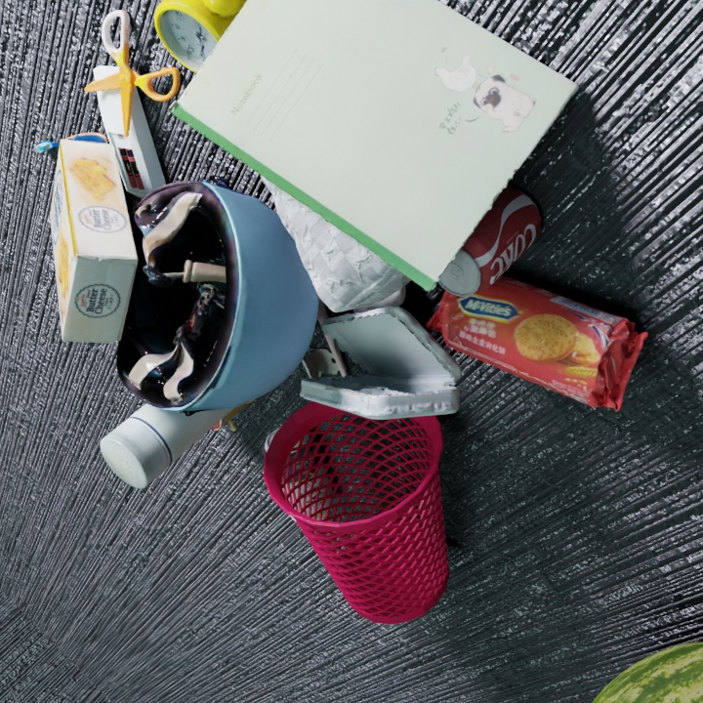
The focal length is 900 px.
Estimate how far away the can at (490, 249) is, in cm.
70.2
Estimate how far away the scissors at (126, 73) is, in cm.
89.1
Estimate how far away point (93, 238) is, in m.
0.88
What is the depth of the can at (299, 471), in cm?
110.3
